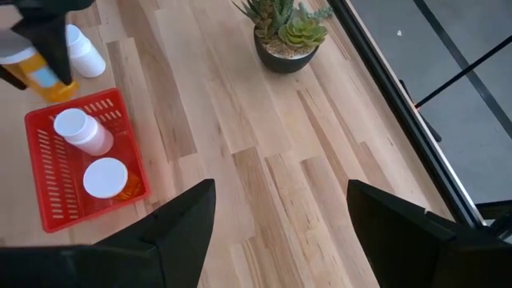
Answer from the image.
Query: Is the fingertip distance to the basket seen at (68, 206) shorter than 0.7 meters? Write 1 for yes and 0 for no.
Result: 1
Query: How far should I advance the hand so its fingertips are level with the white cap seen at (106, 176) (m)? No need to be exact.
Result: 0.16 meters.
Query: If I wanted my jaws lined up with the small potted plant seen at (290, 33), how far would I slide sideways (m)? No need to be exact.
Result: 0.03 meters right.
Query: What lateral offset do the fingertips have to make up to be aligned with the white cap seen at (106, 176) (m)? No need to be exact.
Result: 0.18 meters left.
Query: What's the along-axis gap between the gripper tips and the small potted plant seen at (290, 33) (m)? No need to be exact.
Result: 0.31 meters.
